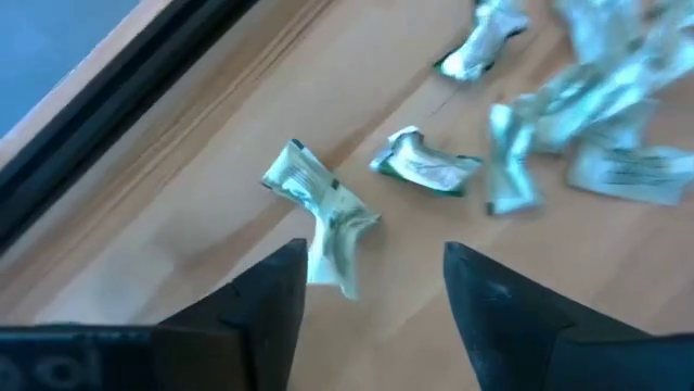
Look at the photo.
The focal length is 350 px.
[request] Need depth of the surface at (248, 135) from the camera. Answer in a sentence.
[reply] The distance between the camera and the surface at (248, 135) comes out to 193 millimeters.
[request] How far does the black frame rail at (129, 98) lie from the point of view of this shot? Answer in a sentence.
[reply] Seen from the camera, the black frame rail at (129, 98) lies at a depth of 182 millimeters.
[request] How much is the distance from the black frame rail at (129, 98) to the crumpled sachet at (330, 266)? Answer in a sentence.
[reply] The distance of the black frame rail at (129, 98) from the crumpled sachet at (330, 266) is about 137 millimeters.
[request] How far is it from the surface at (478, 49) over to the surface at (480, 281)? Answer in a sentence.
[reply] In the real scene, the surface at (478, 49) and the surface at (480, 281) are separated by 143 millimeters, point to point.
[request] Please tell me the depth of the crumpled sachet at (330, 266) as seen from the camera. Answer in a sentence.
[reply] Seen from the camera, the crumpled sachet at (330, 266) lies at a depth of 159 millimeters.
[request] Depth reading at the surface at (360, 19)? Answer in a sentence.
[reply] The range from the camera to the surface at (360, 19) is 192 millimeters.
[request] the surface at (230, 199) vs the surface at (480, 281), which is further away
Answer in a sentence.
[reply] Comparing the surface at (480, 281) and the surface at (230, 199), the more distant object is the surface at (230, 199).
[request] how far between the surface at (248, 135) and the surface at (230, 199)
Answer in a sentence.
[reply] The 3D distance between the surface at (248, 135) and the surface at (230, 199) comes to 37 millimeters.
